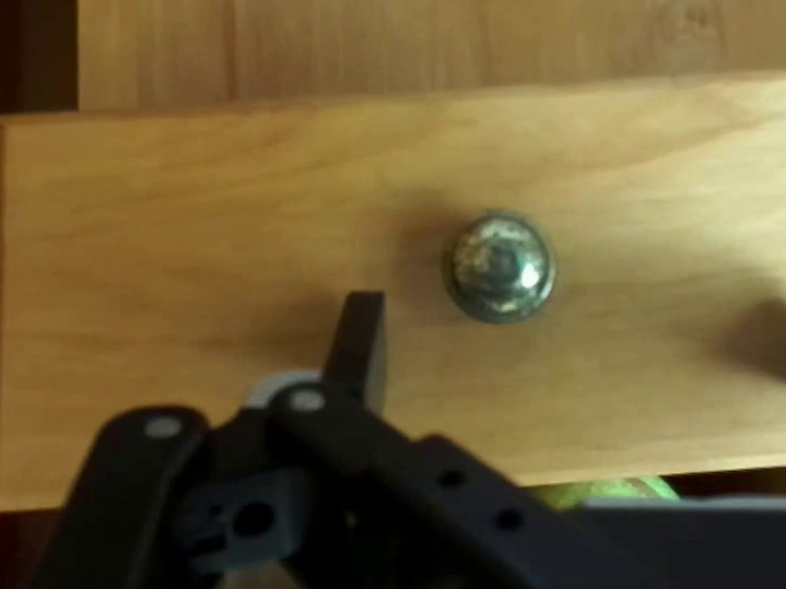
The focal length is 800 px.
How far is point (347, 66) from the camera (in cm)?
39.1
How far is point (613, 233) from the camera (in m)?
0.172
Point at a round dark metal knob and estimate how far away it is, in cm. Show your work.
Position in the image: (499, 267)
Edge pixels: (461, 231), (539, 309)
Apparent size = √((539 - 461)² + (309 - 231)²) = 110 px
Physical size ≈ 2.2 cm
Depth = focal length × physical size / apparent size = 800 × 2.2 / 110 = 16.0 cm
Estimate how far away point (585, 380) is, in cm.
16.8
